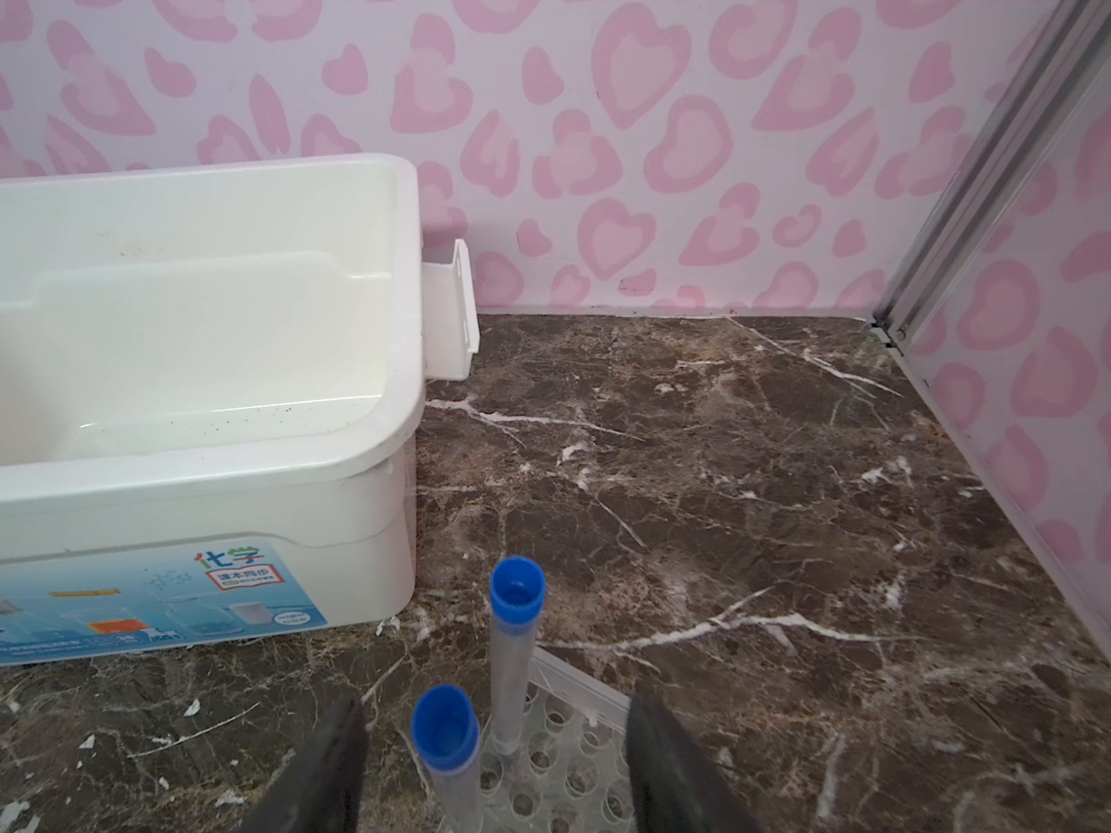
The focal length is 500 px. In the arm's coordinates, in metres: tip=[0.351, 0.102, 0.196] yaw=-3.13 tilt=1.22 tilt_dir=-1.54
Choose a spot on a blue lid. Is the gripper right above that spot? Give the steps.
Blue lid: at (444, 719)
Going straight down, the gripper lands at: (491, 763)
Offset right in the image ≈ -0.011 m
Offset up in the image ≈ 0.008 m
Image right, in the arm's axes = (cos(yaw), sin(yaw)) = (cos(-3.13), sin(-3.13)) = (-1.000, -0.012)
Image up, in the arm's axes = (-sin(yaw), cos(yaw)) = (0.012, -1.000)
Move = offset right * image right + offset up * image up = -0.011 * (-1.000, -0.012) + 0.008 * (0.012, -1.000) = (0.011, -0.008) m
New position = tip + move = (0.351, 0.102) + (0.011, -0.008) = (0.362, 0.094) m
Length of the move = sqrt(0.011^2 + (-0.008)^2) = 0.014 m
Lined up (within 0.02 m)? 0.014 < 0.02, so yes
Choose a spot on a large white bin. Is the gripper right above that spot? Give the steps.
Large white bin: at (104, 376)
Going straight down, the gripper lands at: (491, 763)
Offset right in the image ≈ -0.293 m
Offset up in the image ≈ 0.262 m
Image right, in the arm's axes = (cos(yaw), sin(yaw)) = (cos(-3.13), sin(-3.13)) = (-1.000, -0.012)
Image up, in the arm's axes = (-sin(yaw), cos(yaw)) = (0.012, -1.000)
Move = offset right * image right + offset up * image up = -0.293 * (-1.000, -0.012) + 0.262 * (0.012, -1.000) = (0.296, -0.258) m
New position = tip + move = (0.351, 0.102) + (0.296, -0.258) = (0.647, -0.156) m
Length of the move = sqrt(0.296^2 + (-0.258)^2) = 0.393 m
Lined up (within 0.02 m)? 0.393 >= 0.02, so no
